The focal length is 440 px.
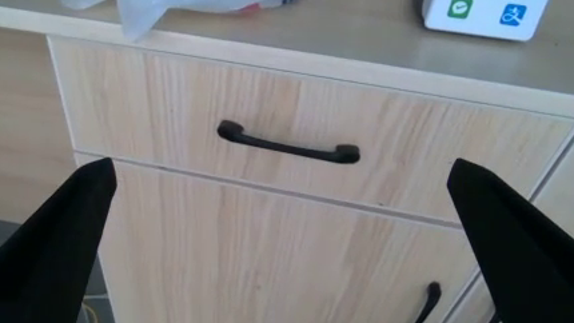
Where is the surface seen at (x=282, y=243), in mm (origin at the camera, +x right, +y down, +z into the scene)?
(-6, 95, 512)

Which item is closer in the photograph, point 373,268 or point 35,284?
point 35,284

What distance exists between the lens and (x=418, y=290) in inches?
20.76

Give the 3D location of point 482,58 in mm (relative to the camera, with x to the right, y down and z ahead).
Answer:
(166, -87, 399)

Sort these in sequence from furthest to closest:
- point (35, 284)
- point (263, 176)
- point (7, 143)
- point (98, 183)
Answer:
point (7, 143) → point (263, 176) → point (98, 183) → point (35, 284)

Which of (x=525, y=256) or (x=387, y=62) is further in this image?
(x=387, y=62)

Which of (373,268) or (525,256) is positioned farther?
(373,268)

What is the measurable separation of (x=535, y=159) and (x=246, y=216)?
0.925 ft

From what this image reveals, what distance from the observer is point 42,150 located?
1166 mm

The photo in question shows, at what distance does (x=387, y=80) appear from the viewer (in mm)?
369

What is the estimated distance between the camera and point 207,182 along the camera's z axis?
0.470 metres

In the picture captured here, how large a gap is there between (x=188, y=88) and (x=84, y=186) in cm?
30.7

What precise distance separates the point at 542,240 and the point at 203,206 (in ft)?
1.401

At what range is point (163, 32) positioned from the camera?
366 mm

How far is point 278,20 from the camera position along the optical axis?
1.360ft

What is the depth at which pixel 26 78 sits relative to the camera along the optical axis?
102.6 cm

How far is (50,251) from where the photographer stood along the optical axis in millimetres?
83

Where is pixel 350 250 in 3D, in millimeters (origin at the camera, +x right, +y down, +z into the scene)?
(71, 100, 503)

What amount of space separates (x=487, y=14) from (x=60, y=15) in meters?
0.371

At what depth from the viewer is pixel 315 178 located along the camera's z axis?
44.5 cm

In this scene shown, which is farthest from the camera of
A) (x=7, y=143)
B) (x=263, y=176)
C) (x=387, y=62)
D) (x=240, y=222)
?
(x=7, y=143)

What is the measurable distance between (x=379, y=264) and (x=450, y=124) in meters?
0.195

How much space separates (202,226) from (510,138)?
1.069ft
